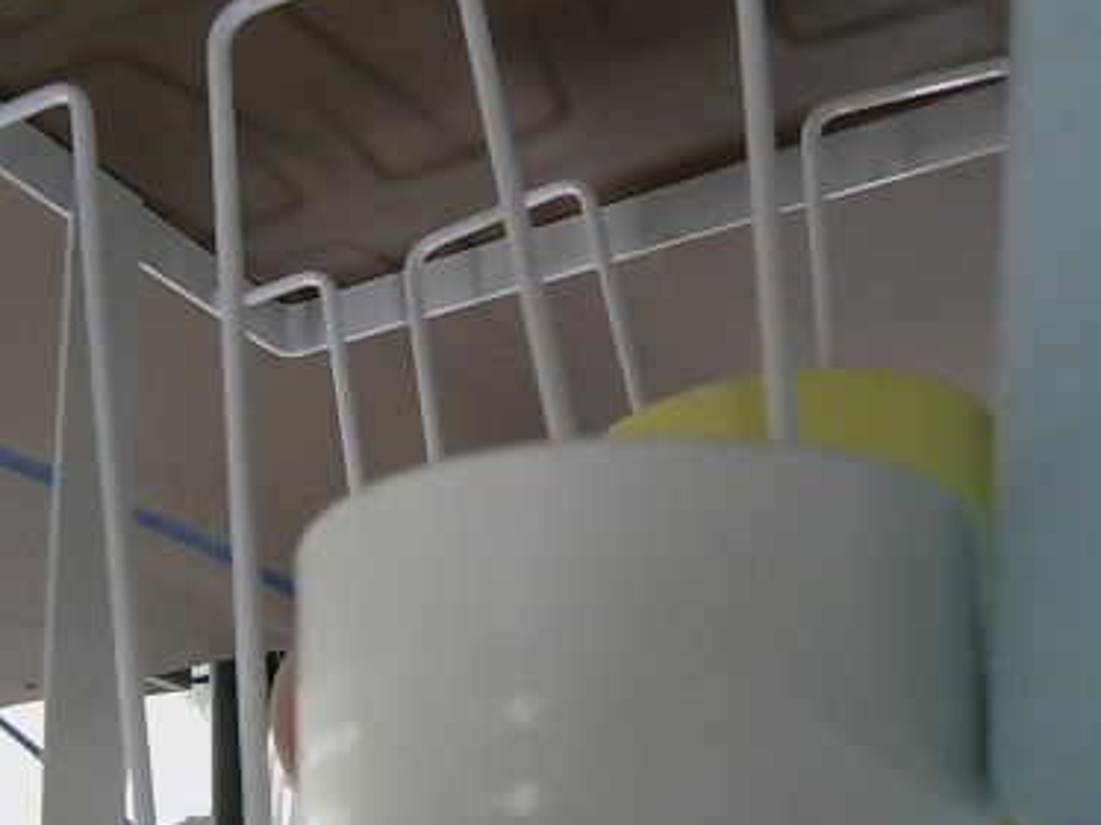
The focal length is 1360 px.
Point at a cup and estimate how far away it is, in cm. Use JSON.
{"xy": [649, 817], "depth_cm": 9.5}
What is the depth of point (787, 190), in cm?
29.2
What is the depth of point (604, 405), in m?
0.404
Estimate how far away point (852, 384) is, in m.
0.217
